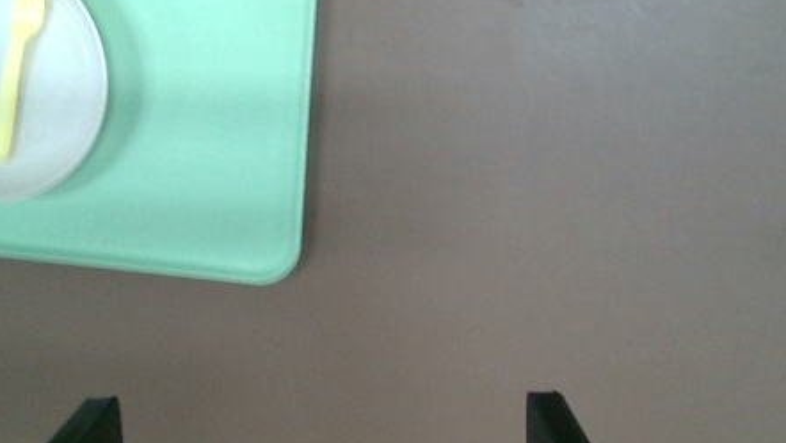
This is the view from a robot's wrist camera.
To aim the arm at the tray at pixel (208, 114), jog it 11 cm left and 5 cm up.
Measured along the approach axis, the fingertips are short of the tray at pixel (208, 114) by 39 cm.
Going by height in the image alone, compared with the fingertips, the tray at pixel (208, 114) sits higher.
